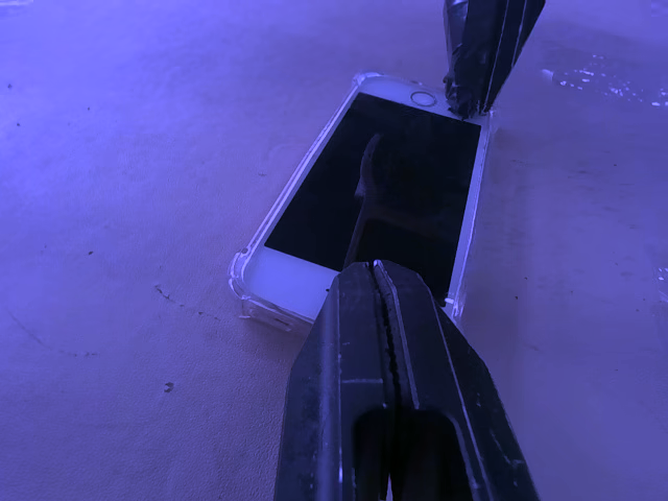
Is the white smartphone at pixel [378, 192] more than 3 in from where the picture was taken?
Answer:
Yes.
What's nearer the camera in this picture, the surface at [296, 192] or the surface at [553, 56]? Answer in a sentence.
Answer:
It looks like the surface at [296, 192] is nearer.
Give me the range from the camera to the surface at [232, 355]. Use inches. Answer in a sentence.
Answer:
I'd say 4.0 in.
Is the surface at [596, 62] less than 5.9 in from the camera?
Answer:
No.
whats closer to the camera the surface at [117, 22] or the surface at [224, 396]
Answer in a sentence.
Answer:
The nearer one is the surface at [224, 396].
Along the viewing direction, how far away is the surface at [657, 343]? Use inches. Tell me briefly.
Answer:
About 4.5 in from the camera.
